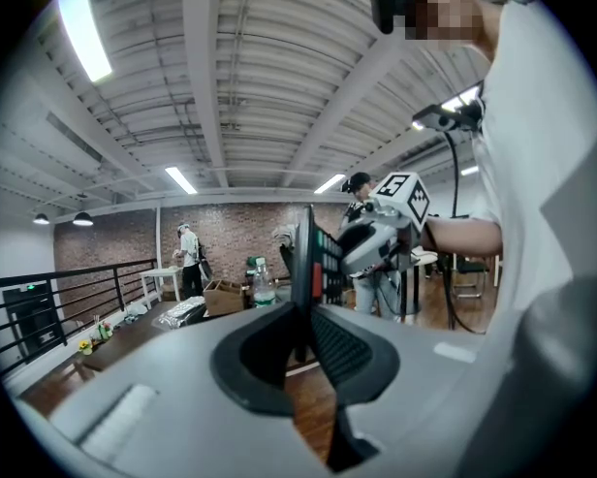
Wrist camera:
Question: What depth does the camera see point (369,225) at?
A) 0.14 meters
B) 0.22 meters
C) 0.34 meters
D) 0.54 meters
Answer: B) 0.22 meters

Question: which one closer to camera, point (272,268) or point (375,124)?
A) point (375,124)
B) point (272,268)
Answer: A) point (375,124)

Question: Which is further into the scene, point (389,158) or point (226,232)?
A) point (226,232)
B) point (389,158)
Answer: A) point (226,232)

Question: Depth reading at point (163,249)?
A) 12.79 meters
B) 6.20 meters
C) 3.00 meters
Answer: C) 3.00 meters

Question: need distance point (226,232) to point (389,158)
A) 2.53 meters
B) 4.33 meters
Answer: B) 4.33 meters

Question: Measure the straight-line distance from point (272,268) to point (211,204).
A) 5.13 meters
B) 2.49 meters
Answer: B) 2.49 meters

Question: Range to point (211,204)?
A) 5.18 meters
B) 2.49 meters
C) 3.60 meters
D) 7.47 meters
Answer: C) 3.60 meters

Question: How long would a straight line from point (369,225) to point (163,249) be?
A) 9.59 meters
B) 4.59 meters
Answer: B) 4.59 meters

